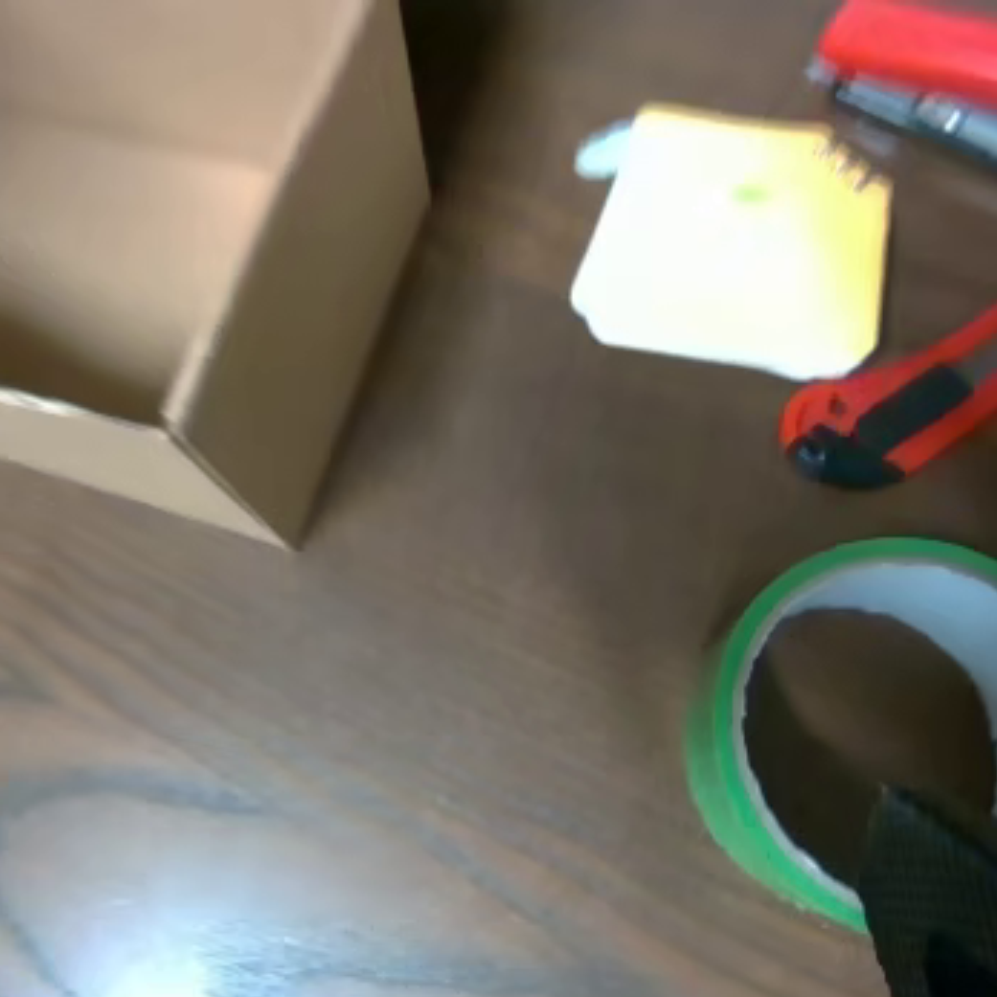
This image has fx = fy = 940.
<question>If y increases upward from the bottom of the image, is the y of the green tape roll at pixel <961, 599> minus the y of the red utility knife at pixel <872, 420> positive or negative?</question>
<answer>negative</answer>
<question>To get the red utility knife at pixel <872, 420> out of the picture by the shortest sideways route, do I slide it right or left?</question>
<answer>right</answer>
